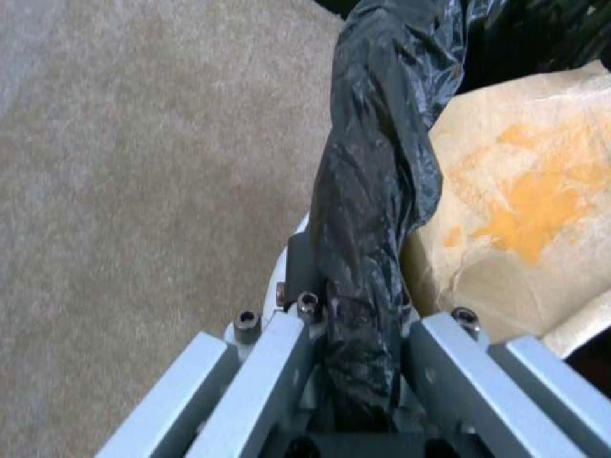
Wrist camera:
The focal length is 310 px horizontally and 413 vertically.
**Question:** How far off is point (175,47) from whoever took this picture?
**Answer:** 44.0 cm

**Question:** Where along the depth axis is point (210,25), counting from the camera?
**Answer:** 47.0 cm

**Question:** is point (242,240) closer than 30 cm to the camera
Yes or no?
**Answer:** no

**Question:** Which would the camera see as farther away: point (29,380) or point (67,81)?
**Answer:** point (67,81)

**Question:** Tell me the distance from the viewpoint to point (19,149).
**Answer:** 33.9 cm

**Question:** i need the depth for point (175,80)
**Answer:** 42.8 cm

